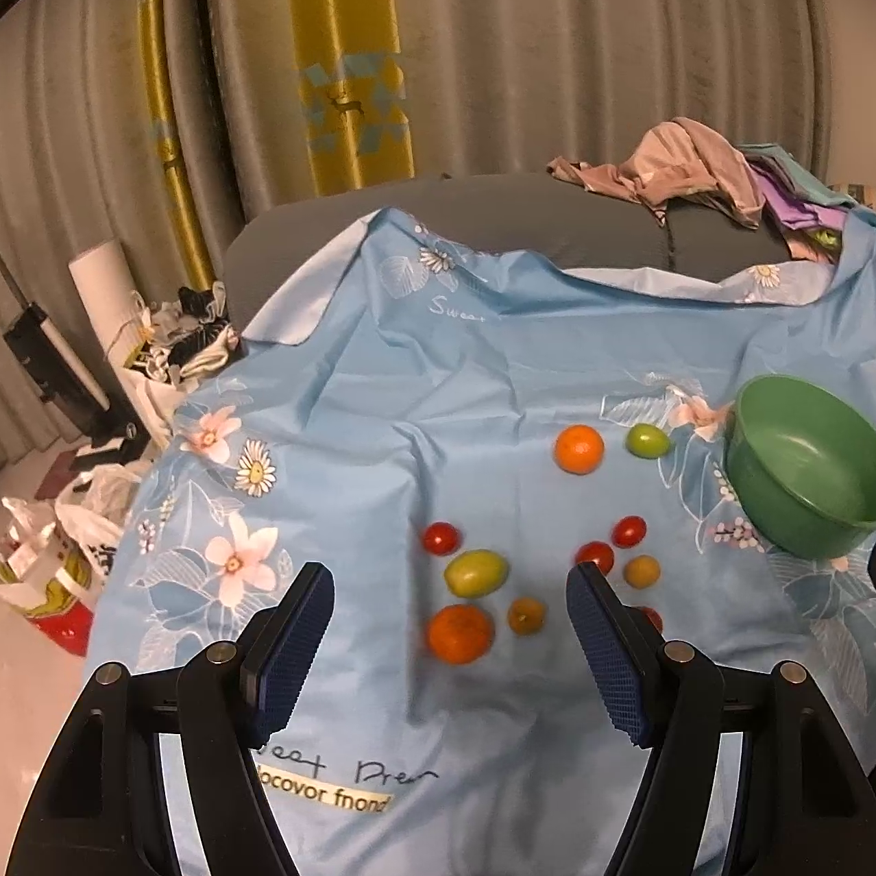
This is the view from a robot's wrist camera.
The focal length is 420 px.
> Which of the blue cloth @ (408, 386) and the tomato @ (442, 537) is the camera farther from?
The blue cloth, I'd say.
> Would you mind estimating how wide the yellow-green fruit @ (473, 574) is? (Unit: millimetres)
My estimate is 46 mm.
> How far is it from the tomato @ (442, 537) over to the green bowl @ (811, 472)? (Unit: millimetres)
It comes to 408 mm.
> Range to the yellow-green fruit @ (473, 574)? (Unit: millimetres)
The depth is 296 mm.
